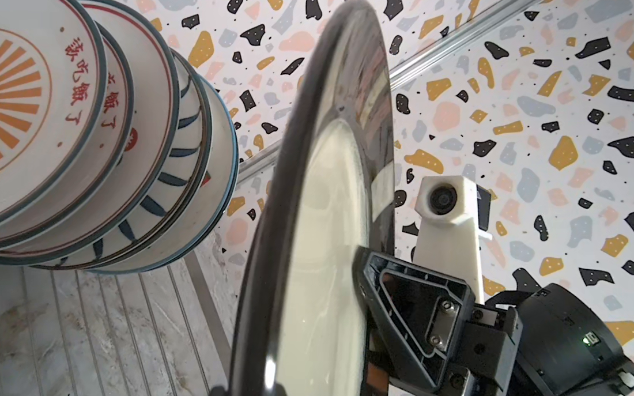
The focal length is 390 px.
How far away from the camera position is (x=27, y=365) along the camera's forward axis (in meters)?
0.265

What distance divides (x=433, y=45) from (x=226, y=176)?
70.2 cm

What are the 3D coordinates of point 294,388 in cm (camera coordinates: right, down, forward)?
(-1.1, 7.3, 16.2)

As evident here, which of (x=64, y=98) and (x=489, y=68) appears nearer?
(x=64, y=98)

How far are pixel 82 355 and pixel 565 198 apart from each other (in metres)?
0.822

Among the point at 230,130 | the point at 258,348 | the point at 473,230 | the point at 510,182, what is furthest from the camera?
the point at 510,182

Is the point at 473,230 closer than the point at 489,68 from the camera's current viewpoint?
Yes

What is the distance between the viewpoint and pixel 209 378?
51.6 cm

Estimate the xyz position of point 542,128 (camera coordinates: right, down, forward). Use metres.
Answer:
(0.419, -0.126, 0.845)

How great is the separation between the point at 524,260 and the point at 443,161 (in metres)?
0.219

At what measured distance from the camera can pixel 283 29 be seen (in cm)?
65.9

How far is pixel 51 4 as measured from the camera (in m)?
0.233

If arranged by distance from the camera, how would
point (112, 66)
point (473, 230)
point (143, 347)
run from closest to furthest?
point (112, 66) < point (473, 230) < point (143, 347)

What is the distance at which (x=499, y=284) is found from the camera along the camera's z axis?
777mm

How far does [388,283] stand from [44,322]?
0.284m

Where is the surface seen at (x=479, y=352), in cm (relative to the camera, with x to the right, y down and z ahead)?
(9.1, 8.4, 25.2)

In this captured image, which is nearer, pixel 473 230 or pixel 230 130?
pixel 473 230

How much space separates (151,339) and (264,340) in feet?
1.394

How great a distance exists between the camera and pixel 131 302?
0.424 meters

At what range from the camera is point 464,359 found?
0.823 feet

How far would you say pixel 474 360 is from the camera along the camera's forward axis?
0.248 meters

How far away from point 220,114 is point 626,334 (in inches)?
29.08

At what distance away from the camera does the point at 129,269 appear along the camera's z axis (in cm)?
29.7
